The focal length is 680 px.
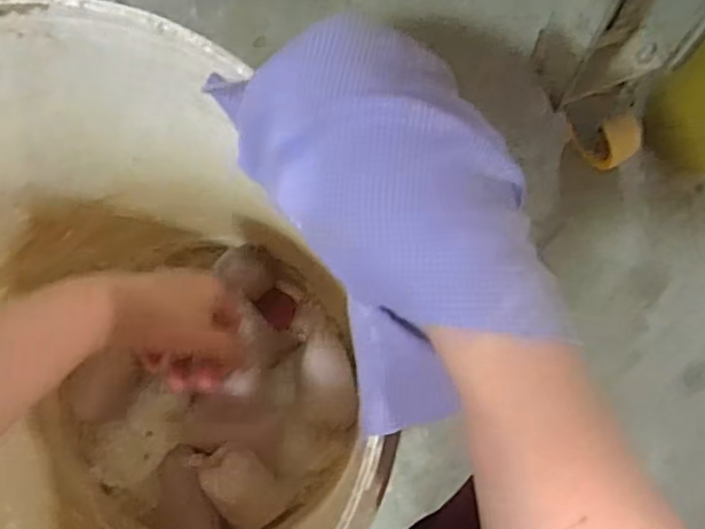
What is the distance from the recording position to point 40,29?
1.057ft

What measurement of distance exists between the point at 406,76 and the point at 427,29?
0.469 m

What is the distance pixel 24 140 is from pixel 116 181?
7.9 centimetres

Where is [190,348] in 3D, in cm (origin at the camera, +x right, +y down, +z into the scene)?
(-10.3, 5.6, 43.2)

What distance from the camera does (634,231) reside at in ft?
2.093

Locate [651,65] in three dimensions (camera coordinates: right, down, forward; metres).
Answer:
(0.243, -0.157, 0.563)

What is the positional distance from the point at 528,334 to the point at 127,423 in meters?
0.489

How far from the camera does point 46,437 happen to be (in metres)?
0.555

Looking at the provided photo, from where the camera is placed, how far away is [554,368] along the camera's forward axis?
0.729 feet

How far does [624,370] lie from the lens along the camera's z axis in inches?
24.14

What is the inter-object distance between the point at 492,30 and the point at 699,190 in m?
0.252

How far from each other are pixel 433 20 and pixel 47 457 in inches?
21.12

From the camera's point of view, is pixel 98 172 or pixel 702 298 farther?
pixel 702 298

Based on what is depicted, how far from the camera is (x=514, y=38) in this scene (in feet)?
2.244

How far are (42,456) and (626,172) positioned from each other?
575 millimetres

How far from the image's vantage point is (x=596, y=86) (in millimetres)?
574

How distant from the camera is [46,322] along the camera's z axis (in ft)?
1.141

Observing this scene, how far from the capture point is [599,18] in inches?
17.65

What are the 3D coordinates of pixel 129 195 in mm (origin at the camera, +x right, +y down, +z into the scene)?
(-160, -47, 504)
